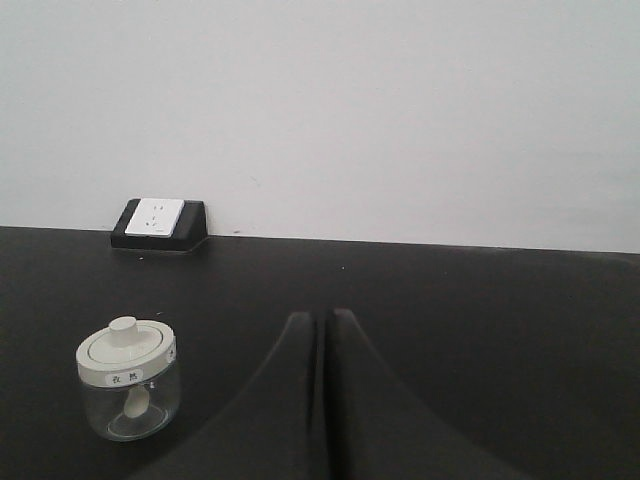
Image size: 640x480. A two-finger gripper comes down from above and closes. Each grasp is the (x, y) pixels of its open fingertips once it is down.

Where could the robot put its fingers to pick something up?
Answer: [[70, 370], [181, 344]]

